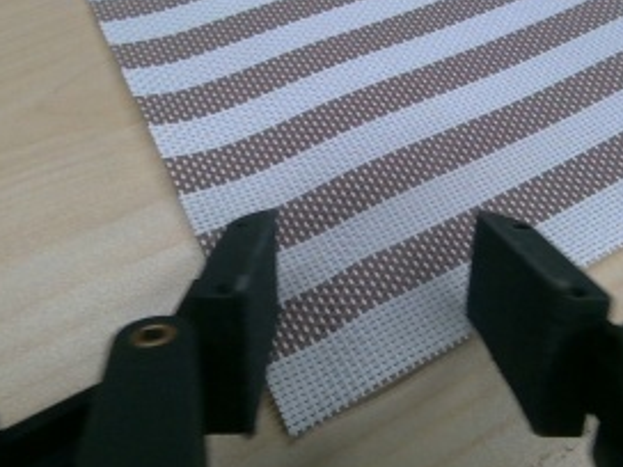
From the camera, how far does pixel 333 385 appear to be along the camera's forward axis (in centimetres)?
10.5

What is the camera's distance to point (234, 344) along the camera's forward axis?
0.234ft

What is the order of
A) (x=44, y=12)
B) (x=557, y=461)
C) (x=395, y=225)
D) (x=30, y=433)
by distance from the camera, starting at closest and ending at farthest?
(x=30, y=433) → (x=557, y=461) → (x=395, y=225) → (x=44, y=12)

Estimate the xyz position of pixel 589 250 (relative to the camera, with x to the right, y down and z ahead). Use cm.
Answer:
(6.8, 0.4, 11.8)

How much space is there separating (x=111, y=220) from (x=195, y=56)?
0.057 m

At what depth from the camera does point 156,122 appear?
13.7 centimetres

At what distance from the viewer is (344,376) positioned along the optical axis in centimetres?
10.6

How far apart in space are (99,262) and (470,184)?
0.093 m

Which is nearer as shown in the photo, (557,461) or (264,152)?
(557,461)

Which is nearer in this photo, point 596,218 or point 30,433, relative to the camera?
point 30,433

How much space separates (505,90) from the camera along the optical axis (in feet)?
0.464

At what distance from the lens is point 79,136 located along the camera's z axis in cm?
13.5

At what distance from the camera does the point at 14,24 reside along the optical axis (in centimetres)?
15.5

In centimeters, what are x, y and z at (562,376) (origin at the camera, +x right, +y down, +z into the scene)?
(3.5, 2.0, 6.9)

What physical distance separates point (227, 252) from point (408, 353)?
0.162ft

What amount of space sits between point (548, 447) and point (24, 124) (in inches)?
5.92

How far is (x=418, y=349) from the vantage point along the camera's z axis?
109mm

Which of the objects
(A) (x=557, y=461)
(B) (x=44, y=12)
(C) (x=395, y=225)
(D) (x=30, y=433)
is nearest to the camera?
(D) (x=30, y=433)

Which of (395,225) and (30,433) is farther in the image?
(395,225)

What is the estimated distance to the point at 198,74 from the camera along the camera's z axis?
145 millimetres

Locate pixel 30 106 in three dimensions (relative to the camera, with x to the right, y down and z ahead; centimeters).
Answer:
(-7.8, -3.5, 14.0)

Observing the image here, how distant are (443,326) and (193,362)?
0.215ft
